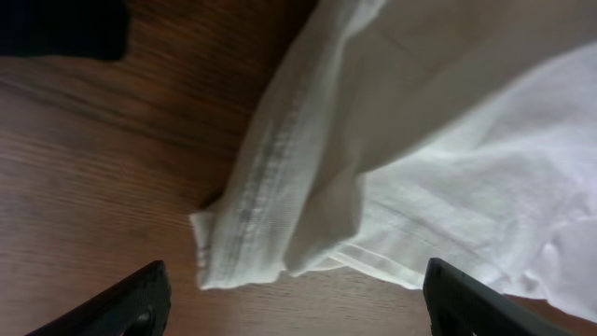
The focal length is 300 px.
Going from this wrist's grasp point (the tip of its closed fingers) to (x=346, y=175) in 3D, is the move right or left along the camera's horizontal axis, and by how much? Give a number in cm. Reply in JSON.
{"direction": "right", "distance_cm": 2.2}

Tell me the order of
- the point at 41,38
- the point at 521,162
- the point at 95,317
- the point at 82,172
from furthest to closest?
the point at 521,162 → the point at 82,172 → the point at 41,38 → the point at 95,317

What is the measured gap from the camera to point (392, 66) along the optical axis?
12.1 cm

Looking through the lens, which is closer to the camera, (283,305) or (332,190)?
(332,190)

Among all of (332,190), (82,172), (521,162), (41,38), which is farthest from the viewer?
(521,162)

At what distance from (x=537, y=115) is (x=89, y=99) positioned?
7.52 inches

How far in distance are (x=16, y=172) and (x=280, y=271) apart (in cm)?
11.3

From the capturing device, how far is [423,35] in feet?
0.389

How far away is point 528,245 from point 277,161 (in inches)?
7.19

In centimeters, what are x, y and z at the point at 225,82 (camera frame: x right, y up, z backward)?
(-2.7, 3.1, -10.7)

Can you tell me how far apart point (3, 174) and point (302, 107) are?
0.350 feet

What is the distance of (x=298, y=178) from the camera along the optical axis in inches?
5.16

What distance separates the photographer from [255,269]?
0.146m

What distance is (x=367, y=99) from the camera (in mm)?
125

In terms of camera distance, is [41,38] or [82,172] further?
[82,172]

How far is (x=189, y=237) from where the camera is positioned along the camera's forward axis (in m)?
0.133

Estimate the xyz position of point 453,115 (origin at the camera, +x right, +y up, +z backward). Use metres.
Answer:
(0.067, 0.023, -0.131)

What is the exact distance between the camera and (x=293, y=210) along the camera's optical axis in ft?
0.449

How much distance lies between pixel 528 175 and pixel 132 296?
0.634 feet

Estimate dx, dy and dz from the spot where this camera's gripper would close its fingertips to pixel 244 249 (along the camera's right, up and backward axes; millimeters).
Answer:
(-24, -3, -43)

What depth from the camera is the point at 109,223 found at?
121 mm

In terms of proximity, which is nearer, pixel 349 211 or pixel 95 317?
pixel 95 317

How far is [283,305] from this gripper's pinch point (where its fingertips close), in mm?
84

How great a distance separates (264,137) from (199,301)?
3.64 inches

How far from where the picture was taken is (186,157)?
0.116m

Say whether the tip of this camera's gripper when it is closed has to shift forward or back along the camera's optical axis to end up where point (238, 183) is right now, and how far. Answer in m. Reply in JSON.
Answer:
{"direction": "forward", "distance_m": 0.029}

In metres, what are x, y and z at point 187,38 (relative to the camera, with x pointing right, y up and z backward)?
(-0.037, 0.042, -0.098)
